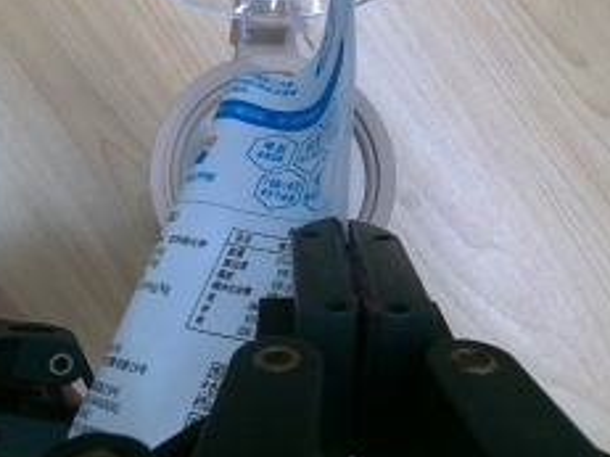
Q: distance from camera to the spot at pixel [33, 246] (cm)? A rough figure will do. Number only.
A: 26
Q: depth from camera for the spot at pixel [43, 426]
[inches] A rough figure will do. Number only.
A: 4
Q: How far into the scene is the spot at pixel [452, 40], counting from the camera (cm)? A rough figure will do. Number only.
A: 29
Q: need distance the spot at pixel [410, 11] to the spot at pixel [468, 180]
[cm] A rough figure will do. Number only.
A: 9
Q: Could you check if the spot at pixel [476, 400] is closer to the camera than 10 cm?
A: yes
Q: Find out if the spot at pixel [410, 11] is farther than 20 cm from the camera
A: yes
